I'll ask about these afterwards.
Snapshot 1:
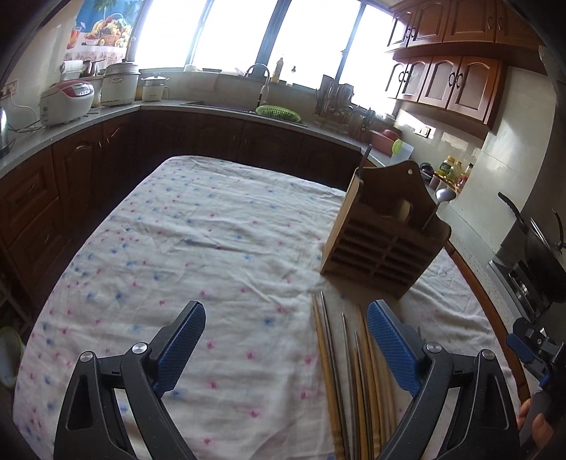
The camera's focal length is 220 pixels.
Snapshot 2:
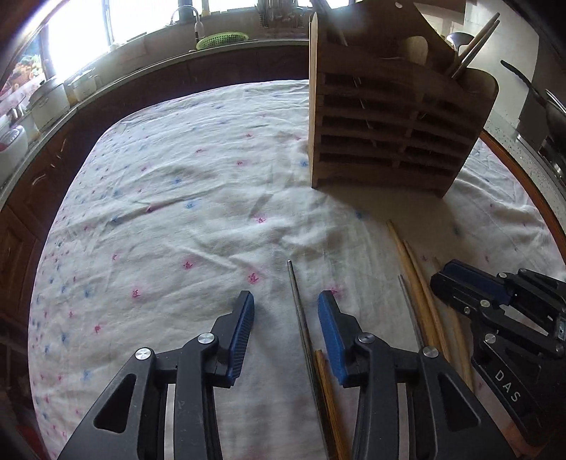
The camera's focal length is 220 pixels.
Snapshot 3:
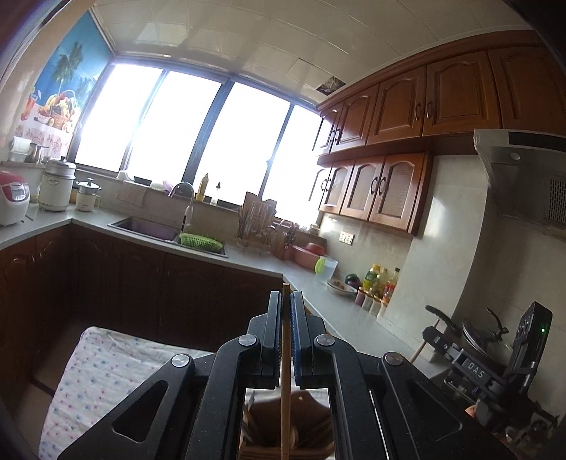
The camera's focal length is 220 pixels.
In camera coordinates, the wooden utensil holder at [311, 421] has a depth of 24.9 cm.
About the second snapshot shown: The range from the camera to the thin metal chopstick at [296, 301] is 12.3 cm.
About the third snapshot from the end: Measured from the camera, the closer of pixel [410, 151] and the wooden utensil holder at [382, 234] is the wooden utensil holder at [382, 234].
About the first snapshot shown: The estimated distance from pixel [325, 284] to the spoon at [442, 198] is 21.9 cm.
